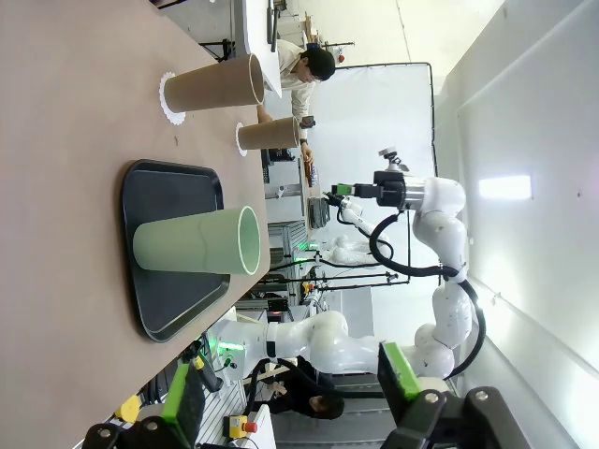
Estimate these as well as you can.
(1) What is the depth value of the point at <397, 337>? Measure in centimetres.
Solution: Its depth is about 345.1 cm.
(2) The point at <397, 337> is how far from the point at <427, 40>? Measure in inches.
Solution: Close to 138.3 in.
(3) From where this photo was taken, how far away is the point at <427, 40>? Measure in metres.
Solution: Roughly 3.467 m.
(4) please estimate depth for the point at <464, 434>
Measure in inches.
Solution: Depth: 3.4 in.
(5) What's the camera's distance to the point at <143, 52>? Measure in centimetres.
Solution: It's about 43.5 cm away.
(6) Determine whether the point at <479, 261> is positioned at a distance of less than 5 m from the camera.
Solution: yes
